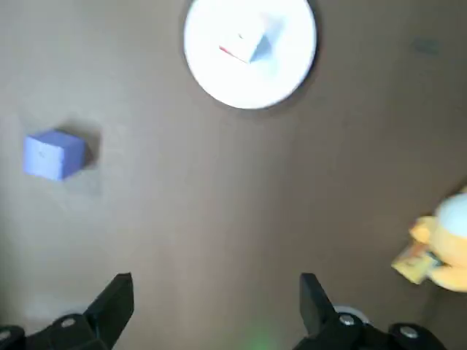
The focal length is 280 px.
**How far above or below the gripper's pointing line does the purple block sit in the in-hand camera?**
Up: 5.4 cm.

**Based on this wrist cam shot, is the purple block left of where the TCP is now? Reply YES or NO.**
YES.

